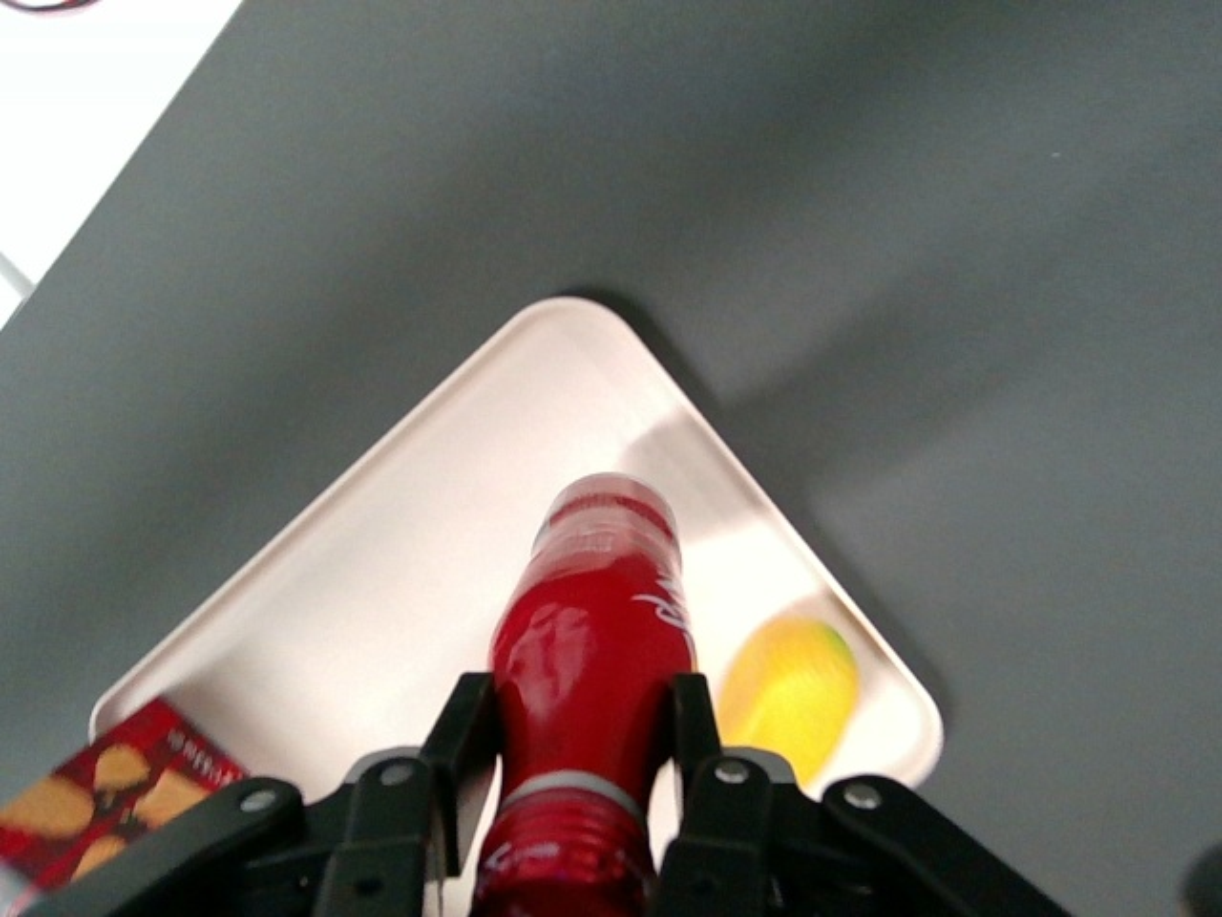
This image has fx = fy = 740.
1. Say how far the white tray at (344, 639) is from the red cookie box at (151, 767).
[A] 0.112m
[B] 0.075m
A
